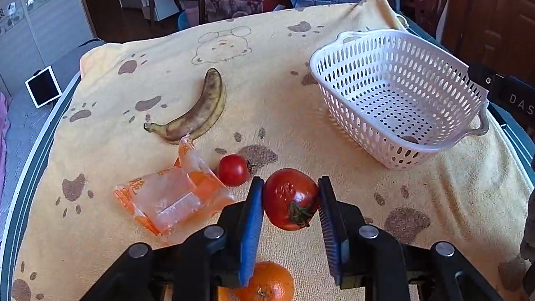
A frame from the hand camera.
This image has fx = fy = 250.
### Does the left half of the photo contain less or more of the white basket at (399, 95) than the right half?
Less

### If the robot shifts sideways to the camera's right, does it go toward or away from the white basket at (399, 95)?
Toward

